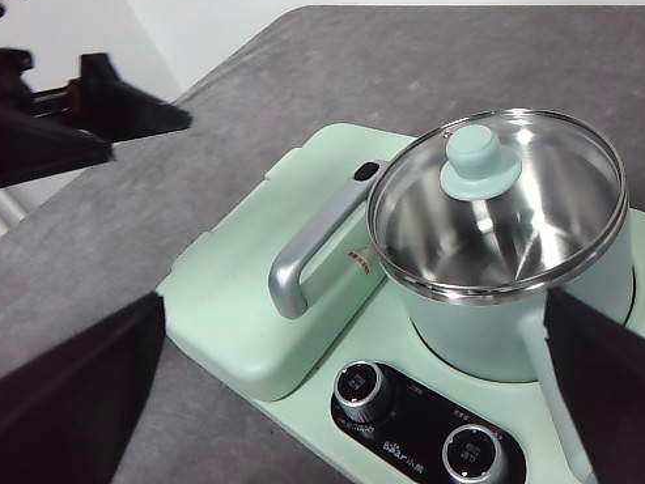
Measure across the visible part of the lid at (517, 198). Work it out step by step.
True size ≈ 15.1 cm
Edges: (375, 246), (620, 165)
Apparent size = √((620 − 375)² + (246 − 165)²) = 258 px
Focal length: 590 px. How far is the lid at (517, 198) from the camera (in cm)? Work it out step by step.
Distance from the camera = focal length × true size / apparent size = 590 × 15.1 / 258 = 34.5 cm
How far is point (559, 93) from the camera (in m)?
0.66
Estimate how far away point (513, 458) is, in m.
0.33
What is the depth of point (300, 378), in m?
0.41
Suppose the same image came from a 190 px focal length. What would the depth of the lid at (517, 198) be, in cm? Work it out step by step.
Distance from the camera = focal length × true size / apparent size = 190 × 15.1 / 258 = 11.1 cm
